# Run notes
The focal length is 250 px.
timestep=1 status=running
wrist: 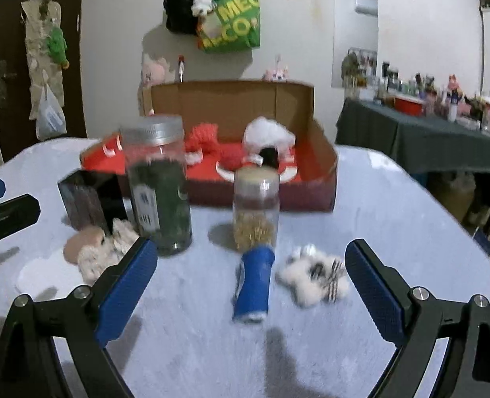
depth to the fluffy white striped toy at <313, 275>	193 millimeters
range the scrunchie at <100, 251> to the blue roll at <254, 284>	142 millimeters
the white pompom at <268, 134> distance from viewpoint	415 millimeters
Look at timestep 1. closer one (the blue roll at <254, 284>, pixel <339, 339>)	pixel <339, 339>
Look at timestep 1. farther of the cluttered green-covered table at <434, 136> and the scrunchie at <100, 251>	the cluttered green-covered table
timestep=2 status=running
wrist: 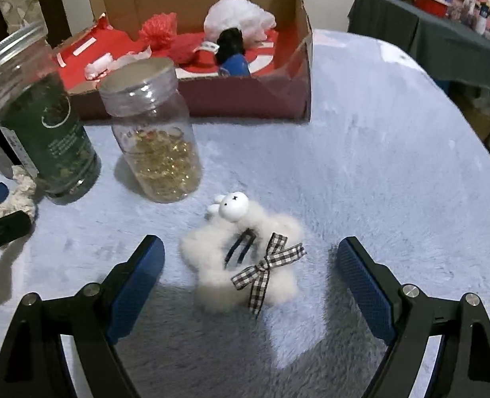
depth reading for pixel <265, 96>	161 millimeters
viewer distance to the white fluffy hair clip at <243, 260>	111 millimeters
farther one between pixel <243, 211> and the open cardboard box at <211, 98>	the open cardboard box at <211, 98>
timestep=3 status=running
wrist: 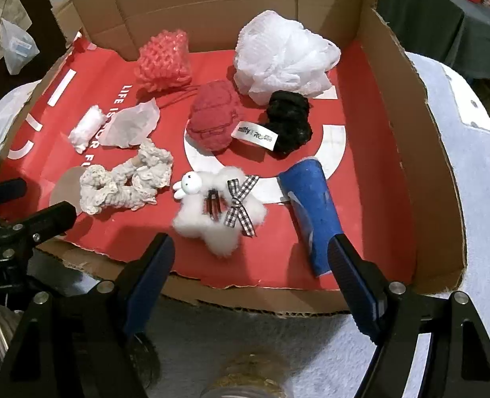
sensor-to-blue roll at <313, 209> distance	145 millimeters
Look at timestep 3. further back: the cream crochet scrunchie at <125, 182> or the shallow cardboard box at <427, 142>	the cream crochet scrunchie
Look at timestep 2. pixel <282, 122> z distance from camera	183 millimeters
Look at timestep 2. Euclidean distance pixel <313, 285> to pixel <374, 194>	70 millimeters
